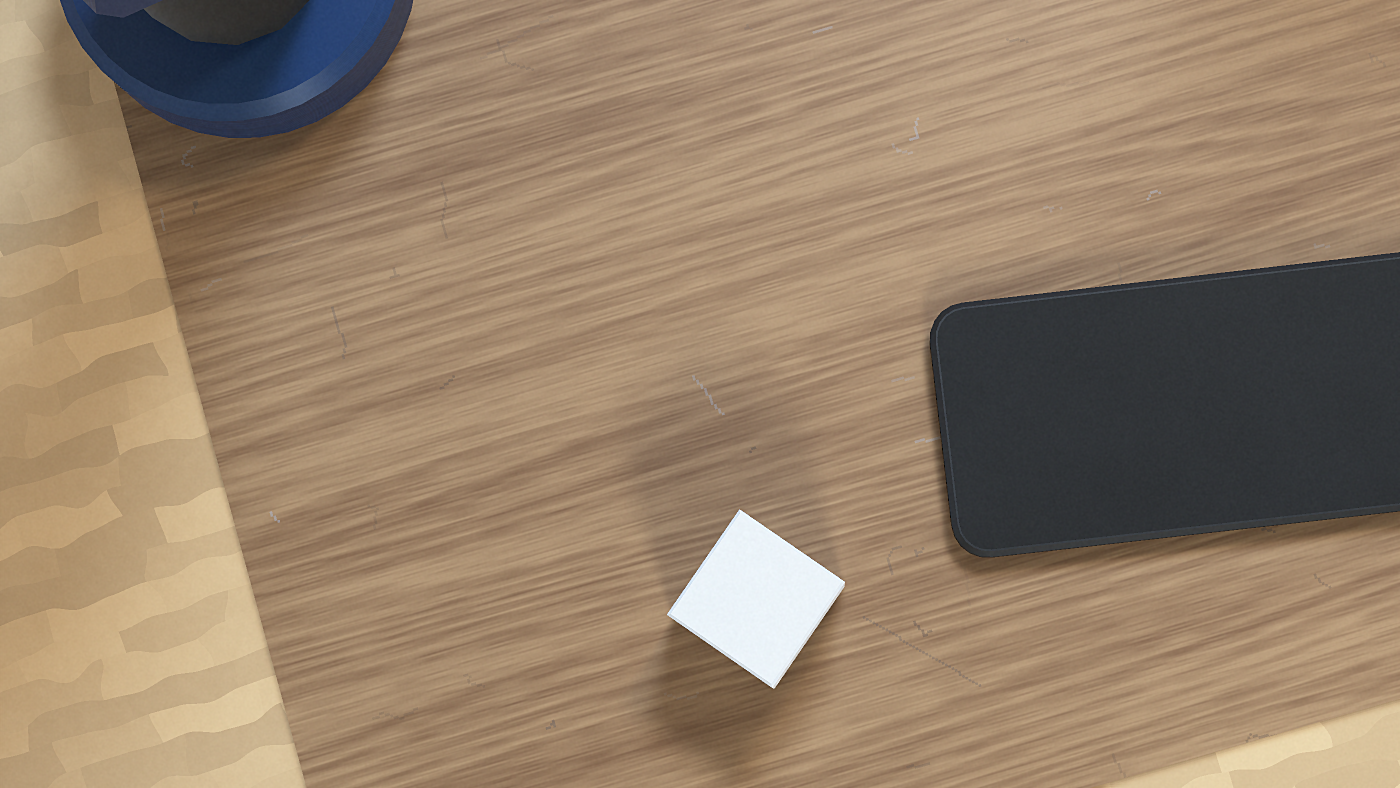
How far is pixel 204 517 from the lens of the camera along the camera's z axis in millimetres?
930

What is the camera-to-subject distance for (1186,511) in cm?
91.0

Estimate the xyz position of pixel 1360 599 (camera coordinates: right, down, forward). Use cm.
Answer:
(18.1, 5.6, 91.5)

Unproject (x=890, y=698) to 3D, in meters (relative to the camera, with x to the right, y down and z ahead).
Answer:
(0.052, 0.084, 0.917)

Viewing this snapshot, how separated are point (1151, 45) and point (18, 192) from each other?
32.0 centimetres

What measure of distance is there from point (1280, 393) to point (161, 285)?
0.312 m

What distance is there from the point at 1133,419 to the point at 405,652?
0.690 feet

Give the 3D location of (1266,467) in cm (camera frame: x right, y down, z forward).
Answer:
(15.4, 2.0, 91.1)

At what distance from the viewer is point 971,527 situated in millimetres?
912

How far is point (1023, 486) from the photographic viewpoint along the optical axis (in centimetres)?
91.3

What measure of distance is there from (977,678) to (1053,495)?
2.14 inches

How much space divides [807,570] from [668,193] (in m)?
0.118

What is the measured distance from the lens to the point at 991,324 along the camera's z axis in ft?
3.010

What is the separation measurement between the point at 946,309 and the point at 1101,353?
0.044m

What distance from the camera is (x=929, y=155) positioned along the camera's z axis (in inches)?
36.65

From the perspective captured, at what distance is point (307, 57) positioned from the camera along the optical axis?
0.905 metres

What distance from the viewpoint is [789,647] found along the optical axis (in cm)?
88.5

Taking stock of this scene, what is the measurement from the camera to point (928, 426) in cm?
92.4
